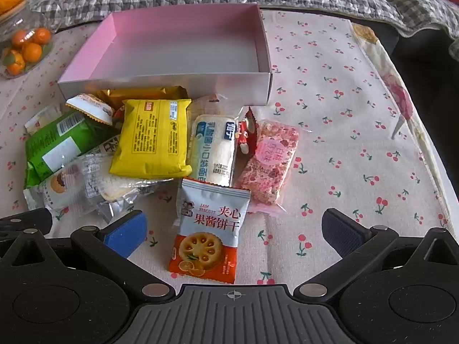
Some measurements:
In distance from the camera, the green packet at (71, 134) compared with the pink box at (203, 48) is closer.
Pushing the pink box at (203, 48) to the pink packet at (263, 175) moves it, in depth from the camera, closer
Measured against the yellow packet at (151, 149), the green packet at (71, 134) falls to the left in the image.
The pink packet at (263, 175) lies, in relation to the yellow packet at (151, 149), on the right side of it in the image.
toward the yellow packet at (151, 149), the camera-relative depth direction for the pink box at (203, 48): closer
